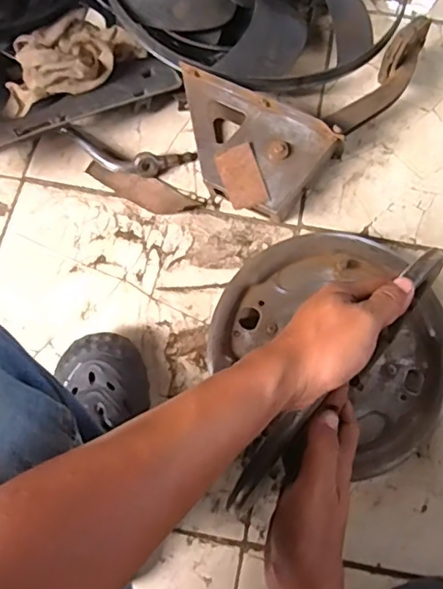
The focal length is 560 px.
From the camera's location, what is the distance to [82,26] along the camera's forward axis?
0.777 m

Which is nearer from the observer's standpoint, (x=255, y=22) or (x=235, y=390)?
(x=235, y=390)

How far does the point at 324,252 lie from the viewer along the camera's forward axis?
2.353 feet

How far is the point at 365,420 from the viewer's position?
2.215ft

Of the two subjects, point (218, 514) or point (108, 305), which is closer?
point (218, 514)

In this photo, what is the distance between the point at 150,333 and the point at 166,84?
35.4 cm

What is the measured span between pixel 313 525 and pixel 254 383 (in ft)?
0.352

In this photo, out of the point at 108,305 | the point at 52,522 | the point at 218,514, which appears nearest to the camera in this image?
the point at 52,522

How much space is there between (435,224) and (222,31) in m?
0.408

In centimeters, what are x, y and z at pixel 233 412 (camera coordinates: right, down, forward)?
(0.8, 6.9, 33.6)

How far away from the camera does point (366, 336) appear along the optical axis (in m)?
0.363

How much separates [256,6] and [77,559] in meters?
0.697

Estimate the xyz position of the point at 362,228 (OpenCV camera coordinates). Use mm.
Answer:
(196, -92, 759)

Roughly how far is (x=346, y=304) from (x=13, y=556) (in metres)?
0.233

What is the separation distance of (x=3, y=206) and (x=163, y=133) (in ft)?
0.802

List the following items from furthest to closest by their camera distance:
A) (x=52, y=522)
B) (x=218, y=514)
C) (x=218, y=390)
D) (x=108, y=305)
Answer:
(x=108, y=305) → (x=218, y=514) → (x=218, y=390) → (x=52, y=522)

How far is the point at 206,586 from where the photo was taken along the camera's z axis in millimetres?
660

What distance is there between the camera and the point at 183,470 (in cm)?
31.7

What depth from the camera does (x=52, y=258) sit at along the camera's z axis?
772mm

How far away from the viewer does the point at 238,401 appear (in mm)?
338

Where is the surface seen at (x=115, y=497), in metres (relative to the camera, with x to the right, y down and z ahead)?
(-0.052, 0.100, 0.293)

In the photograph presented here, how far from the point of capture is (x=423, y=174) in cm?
77.0

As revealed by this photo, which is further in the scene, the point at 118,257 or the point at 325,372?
the point at 118,257
